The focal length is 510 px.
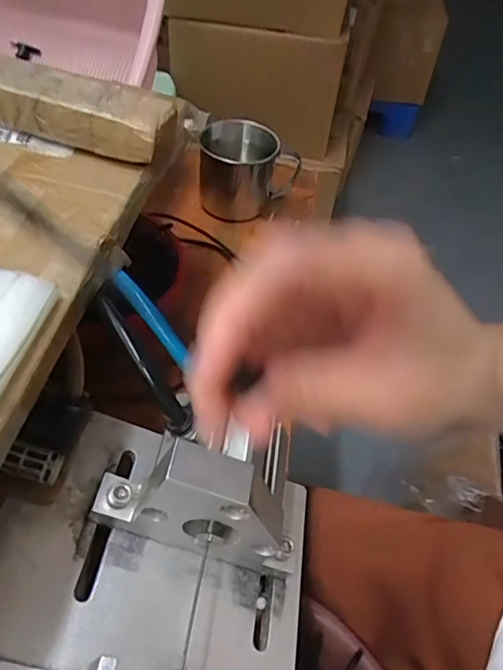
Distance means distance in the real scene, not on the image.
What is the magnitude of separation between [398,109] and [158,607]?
2.197 m

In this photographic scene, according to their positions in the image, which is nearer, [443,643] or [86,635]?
[86,635]

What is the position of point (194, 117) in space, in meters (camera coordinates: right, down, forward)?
(-0.040, -0.153, 0.360)

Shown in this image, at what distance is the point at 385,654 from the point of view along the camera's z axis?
42.0cm

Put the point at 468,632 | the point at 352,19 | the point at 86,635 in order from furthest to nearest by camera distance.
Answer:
the point at 352,19 > the point at 468,632 > the point at 86,635

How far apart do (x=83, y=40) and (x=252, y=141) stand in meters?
0.193

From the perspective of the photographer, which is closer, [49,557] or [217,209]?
[49,557]

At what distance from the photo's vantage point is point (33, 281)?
209 mm

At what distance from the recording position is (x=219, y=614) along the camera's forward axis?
252 millimetres

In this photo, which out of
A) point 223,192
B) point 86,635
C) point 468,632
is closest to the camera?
point 86,635

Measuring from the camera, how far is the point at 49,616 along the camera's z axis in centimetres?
22.1

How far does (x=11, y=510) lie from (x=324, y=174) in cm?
132.4

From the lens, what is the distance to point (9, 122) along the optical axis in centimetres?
28.4

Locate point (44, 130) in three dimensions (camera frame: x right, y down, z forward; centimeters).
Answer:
(-11.2, -11.1, 27.9)

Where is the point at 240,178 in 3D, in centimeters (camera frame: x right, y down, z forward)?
(-1.0, -14.7, 48.5)

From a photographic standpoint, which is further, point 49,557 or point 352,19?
point 352,19

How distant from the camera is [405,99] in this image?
7.215 ft

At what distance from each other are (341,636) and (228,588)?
0.760ft

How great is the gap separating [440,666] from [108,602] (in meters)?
0.289

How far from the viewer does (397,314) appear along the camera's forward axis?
15.6cm

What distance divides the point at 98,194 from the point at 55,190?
0.070ft

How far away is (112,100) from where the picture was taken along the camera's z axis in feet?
0.932

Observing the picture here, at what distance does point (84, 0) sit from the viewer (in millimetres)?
470
